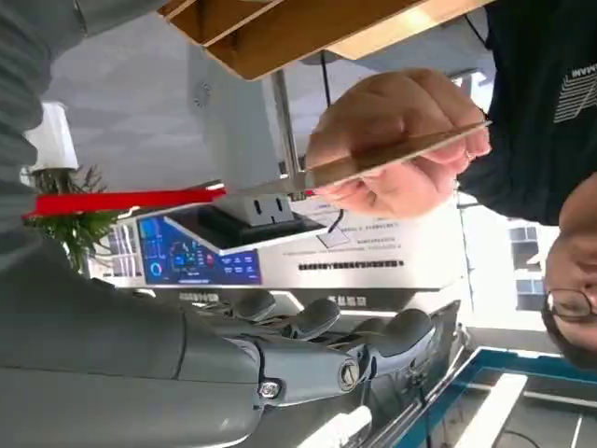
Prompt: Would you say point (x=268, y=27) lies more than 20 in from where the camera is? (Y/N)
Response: N.

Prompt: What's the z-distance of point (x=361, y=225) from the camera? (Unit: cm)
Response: Depth: 563.4 cm.

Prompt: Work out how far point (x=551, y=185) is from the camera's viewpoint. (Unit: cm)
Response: The camera is 58.7 cm from point (x=551, y=185).

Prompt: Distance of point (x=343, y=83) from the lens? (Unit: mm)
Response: That's 3115 mm.

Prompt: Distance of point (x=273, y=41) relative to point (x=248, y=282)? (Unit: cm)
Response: About 654.2 cm, straight-line.

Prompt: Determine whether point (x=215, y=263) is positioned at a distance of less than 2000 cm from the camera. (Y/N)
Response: Y.

